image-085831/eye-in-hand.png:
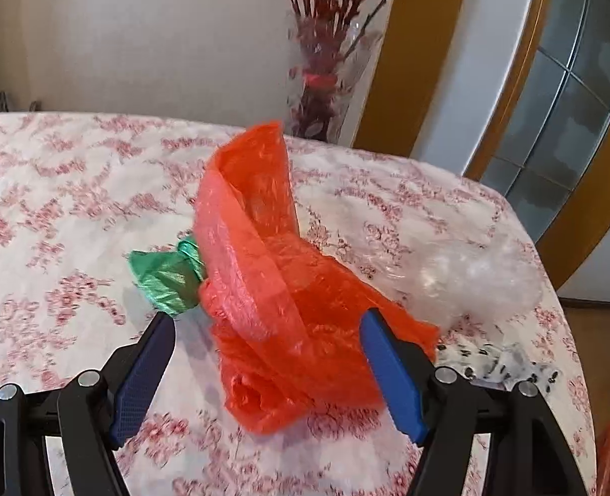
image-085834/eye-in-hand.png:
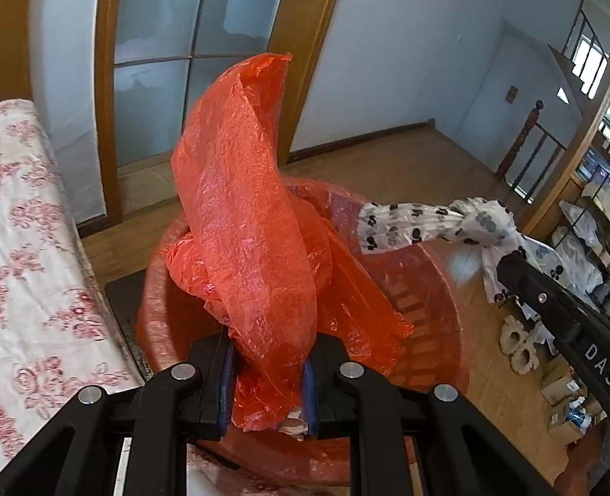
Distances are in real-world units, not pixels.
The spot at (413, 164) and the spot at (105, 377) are 267.5 centimetres apart.
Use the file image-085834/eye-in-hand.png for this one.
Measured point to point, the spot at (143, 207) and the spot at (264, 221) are 133.9 centimetres apart.
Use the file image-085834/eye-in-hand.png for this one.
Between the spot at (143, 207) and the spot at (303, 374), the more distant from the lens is the spot at (143, 207).
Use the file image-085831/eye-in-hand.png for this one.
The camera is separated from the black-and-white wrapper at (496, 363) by 17.2 centimetres.
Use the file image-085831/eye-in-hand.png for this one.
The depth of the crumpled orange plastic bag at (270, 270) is 11.7 centimetres.
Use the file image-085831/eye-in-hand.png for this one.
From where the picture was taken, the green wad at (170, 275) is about 14.9 centimetres away.
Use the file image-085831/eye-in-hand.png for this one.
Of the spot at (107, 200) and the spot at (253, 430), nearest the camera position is the spot at (253, 430).
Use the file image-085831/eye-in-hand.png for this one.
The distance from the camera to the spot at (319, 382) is 12.0 centimetres.
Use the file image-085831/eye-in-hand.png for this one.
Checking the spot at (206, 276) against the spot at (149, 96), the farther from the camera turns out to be the spot at (149, 96).
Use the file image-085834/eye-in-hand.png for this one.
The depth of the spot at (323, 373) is 8.2 centimetres.
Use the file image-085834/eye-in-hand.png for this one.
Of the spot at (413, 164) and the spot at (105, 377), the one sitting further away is the spot at (413, 164).
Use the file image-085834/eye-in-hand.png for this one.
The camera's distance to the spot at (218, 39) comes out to 116.4 centimetres.
